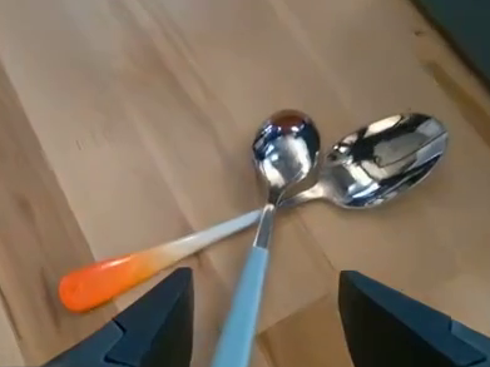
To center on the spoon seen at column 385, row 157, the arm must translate right.
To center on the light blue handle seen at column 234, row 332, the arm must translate left.
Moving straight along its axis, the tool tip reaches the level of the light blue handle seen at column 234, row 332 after 0.039 metres.
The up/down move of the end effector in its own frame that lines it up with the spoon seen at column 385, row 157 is 0.020 metres up.
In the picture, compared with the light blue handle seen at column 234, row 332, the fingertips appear higher.
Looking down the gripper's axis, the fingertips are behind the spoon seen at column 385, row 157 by 0.066 metres.
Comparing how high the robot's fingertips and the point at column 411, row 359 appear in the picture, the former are higher.
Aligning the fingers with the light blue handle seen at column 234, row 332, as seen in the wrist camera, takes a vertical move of 0.045 metres down.
